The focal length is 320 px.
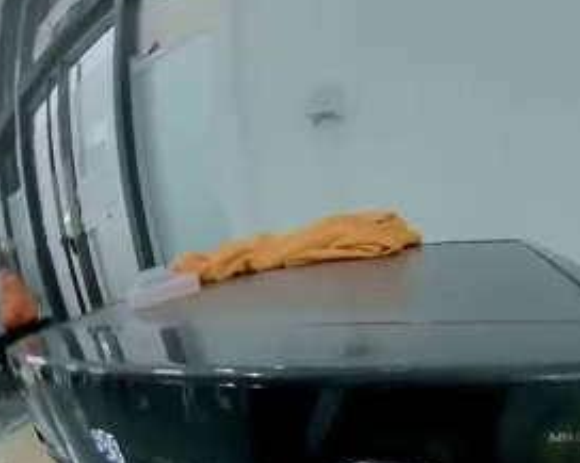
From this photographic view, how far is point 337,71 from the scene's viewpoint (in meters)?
0.91

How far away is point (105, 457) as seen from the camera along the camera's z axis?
173mm

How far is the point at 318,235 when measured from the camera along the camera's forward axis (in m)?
0.50

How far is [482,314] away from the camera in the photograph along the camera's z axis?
10.2 centimetres

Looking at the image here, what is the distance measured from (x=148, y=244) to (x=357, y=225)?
5.547ft

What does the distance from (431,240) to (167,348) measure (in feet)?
2.52

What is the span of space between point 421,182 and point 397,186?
6.2 cm

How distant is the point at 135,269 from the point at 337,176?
62.05 inches

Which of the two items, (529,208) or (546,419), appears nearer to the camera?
(546,419)

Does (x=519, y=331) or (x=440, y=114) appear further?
(x=440, y=114)

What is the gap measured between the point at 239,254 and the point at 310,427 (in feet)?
1.34

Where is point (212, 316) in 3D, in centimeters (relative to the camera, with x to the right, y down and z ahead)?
(-4.3, 4.4, 17.6)

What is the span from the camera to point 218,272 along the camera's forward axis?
46.6 centimetres

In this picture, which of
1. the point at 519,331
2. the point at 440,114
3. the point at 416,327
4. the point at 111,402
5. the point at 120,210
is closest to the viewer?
the point at 519,331

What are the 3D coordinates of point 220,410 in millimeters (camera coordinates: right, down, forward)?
(-29, 64, 110)

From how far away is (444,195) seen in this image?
76.1 centimetres

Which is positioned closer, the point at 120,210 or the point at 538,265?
the point at 538,265

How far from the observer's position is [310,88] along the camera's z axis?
37.51 inches

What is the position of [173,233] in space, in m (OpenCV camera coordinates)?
(-0.624, -0.007, 1.835)

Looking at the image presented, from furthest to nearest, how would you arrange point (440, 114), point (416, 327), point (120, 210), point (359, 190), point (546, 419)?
point (120, 210) > point (359, 190) > point (440, 114) > point (416, 327) > point (546, 419)

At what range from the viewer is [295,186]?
1.00m

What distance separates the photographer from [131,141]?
75.16 inches

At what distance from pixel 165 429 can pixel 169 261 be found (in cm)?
187.4
